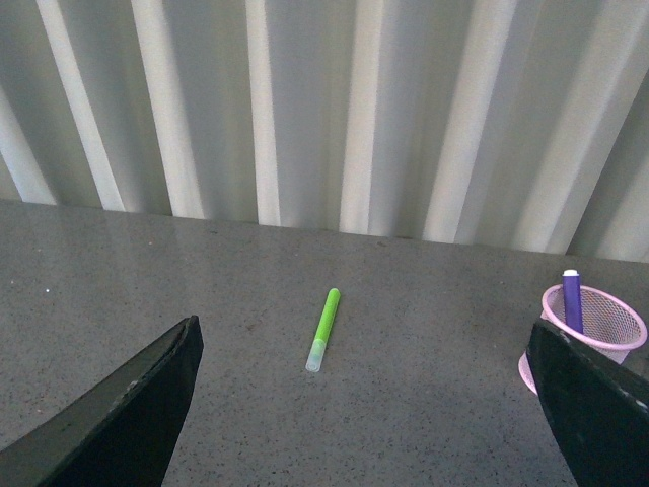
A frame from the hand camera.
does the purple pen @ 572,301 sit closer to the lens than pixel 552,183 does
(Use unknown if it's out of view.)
yes
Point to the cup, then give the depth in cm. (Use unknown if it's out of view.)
603,323, 42.4 cm
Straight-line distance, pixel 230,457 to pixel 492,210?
55.1 cm
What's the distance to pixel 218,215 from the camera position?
73.7 cm
